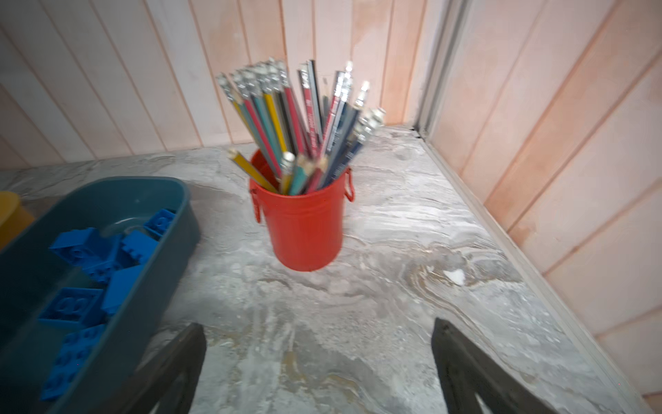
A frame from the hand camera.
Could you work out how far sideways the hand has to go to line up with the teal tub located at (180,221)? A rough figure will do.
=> left 14 centimeters
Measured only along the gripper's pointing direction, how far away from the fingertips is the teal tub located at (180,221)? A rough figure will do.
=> 15 centimeters
